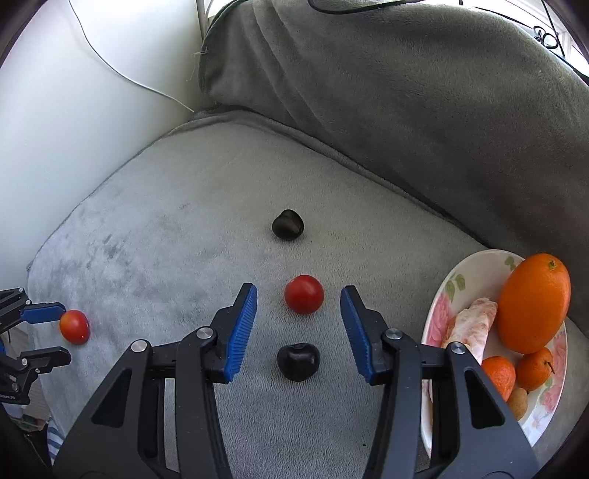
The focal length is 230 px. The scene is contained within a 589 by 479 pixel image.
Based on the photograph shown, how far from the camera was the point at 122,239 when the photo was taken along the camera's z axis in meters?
0.185

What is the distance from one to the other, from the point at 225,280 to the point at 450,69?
0.221 metres

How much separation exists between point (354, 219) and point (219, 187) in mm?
138

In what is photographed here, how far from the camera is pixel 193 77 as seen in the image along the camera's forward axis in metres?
0.294

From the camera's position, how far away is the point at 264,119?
28.8 centimetres

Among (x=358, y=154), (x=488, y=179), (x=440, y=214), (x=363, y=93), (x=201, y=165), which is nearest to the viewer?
(x=488, y=179)

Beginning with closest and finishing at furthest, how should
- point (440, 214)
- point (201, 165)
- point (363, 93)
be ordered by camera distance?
1. point (363, 93)
2. point (440, 214)
3. point (201, 165)

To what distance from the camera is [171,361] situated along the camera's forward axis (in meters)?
0.063

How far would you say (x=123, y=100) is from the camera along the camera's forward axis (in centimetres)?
22.6

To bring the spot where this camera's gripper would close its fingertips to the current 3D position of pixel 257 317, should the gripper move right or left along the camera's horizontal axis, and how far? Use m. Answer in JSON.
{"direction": "left", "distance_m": 0.027}

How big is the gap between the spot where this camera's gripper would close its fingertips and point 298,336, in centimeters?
3.0

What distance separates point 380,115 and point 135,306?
0.258 m

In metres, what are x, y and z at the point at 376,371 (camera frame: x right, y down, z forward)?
(0.027, 0.047, 0.062)

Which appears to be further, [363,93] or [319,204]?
[319,204]

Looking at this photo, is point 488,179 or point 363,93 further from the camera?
point 363,93

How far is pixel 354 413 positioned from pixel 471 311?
0.315 feet

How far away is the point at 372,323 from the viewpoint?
3.40 inches

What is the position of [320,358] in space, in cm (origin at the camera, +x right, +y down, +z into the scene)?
(1.5, 7.8, 12.5)

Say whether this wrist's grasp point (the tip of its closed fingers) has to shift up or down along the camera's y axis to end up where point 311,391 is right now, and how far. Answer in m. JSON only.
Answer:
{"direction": "down", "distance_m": 0.059}

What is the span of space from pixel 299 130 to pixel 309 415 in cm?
28.9

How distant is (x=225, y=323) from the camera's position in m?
0.083

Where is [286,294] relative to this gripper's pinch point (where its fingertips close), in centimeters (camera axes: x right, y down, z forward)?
(-0.7, 0.2, 1.1)

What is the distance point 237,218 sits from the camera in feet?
0.646

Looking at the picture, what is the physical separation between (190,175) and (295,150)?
128mm

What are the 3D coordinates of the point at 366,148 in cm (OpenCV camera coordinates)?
(6.9, -8.4, 20.7)

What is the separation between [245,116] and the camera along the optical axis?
0.304 m

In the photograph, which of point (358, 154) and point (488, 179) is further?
point (358, 154)
